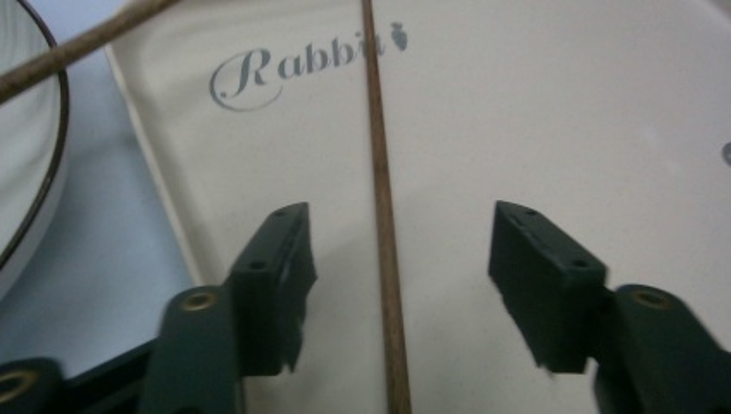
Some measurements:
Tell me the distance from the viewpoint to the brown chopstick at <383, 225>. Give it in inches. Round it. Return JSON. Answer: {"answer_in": 5}
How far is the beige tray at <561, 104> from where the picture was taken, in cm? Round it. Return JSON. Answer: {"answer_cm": 19}
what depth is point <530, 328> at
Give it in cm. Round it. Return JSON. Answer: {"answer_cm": 8}
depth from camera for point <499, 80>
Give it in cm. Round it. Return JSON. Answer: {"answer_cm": 19}
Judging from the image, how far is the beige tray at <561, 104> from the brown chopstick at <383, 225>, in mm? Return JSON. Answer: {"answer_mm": 120}
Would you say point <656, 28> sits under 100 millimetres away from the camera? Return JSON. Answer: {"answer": false}
